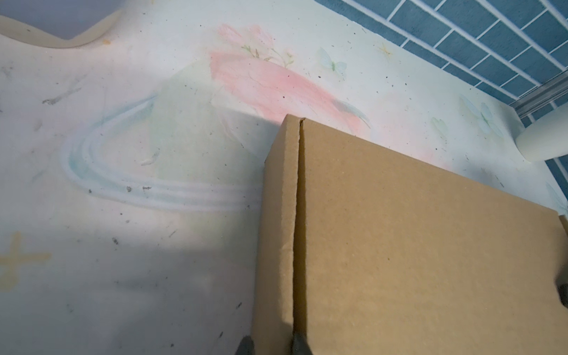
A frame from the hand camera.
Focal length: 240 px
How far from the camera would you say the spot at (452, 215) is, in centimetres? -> 17.4
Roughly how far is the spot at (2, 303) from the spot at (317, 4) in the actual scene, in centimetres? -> 41.2
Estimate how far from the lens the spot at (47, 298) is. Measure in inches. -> 3.8
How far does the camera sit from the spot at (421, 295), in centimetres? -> 12.9
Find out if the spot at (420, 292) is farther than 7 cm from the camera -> yes
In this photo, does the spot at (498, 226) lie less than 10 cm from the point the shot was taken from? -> no
